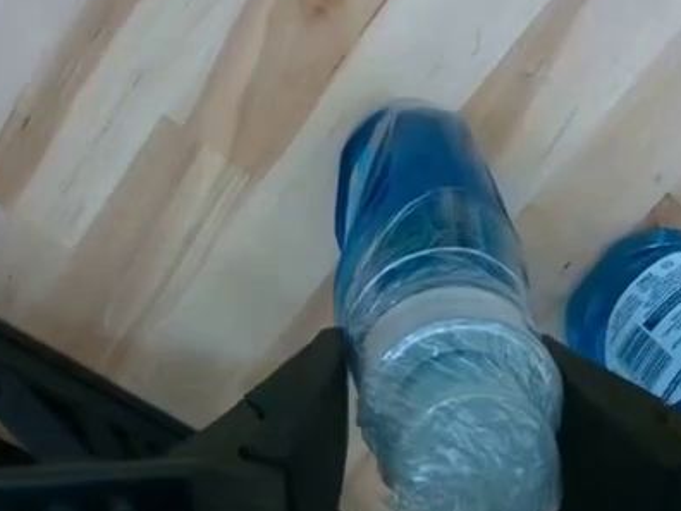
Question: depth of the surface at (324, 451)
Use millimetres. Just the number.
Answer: 79

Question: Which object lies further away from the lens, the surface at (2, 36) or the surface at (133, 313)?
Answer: surface at (133, 313)

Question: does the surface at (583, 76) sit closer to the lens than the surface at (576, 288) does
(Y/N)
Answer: Y

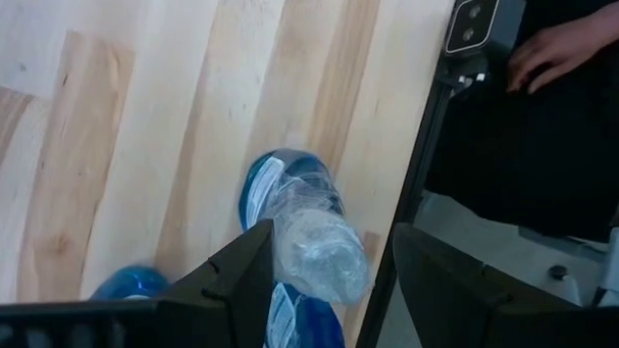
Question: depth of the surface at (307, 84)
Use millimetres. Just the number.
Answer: 281

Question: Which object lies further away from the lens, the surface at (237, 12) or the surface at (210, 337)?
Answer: surface at (237, 12)

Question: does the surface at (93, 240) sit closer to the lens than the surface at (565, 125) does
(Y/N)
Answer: Y

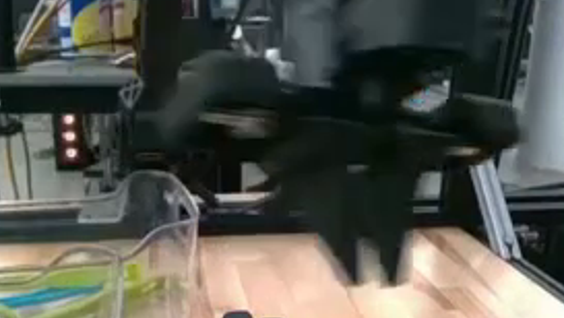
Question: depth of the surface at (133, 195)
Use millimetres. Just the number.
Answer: 651

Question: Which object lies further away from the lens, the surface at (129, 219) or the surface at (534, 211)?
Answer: surface at (534, 211)

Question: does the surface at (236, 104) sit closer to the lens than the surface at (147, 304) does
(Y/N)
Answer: Y

